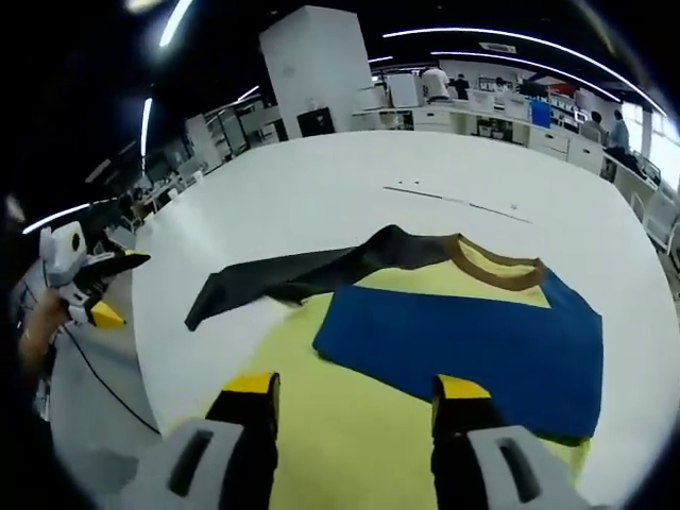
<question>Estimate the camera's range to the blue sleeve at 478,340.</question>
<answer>173 millimetres.</answer>
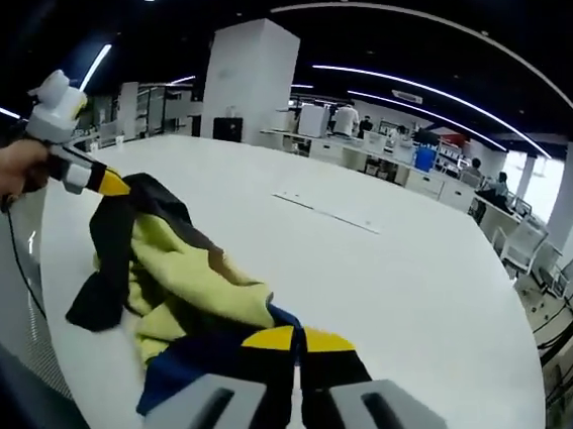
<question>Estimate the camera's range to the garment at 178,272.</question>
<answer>185 millimetres.</answer>
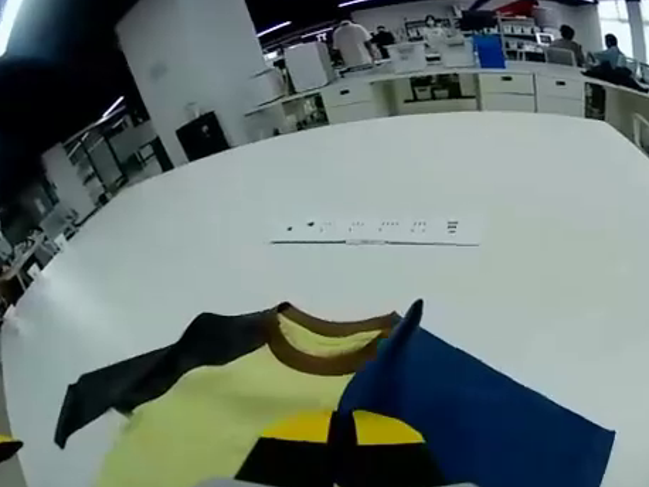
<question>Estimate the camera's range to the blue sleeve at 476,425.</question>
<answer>158 millimetres.</answer>
